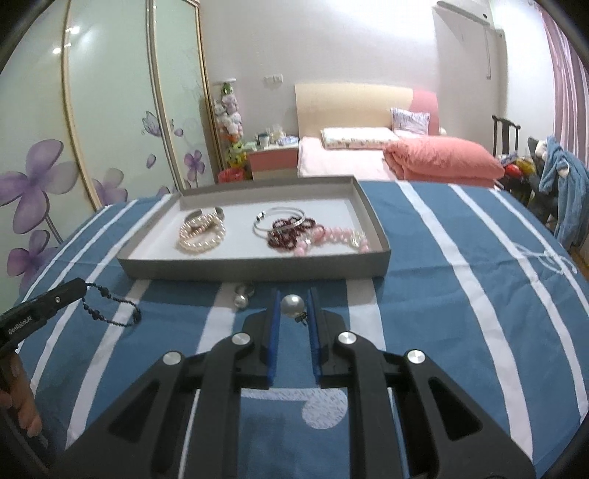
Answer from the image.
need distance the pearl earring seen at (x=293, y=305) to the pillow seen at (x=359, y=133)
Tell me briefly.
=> That's roughly 1.960 metres.
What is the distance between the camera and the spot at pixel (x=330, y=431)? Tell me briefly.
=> 0.108 metres or so.
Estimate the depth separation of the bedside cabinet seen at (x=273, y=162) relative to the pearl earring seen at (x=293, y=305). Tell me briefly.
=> Estimated 1.824 metres.
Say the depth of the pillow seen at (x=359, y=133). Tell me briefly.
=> 1.736 metres from the camera.
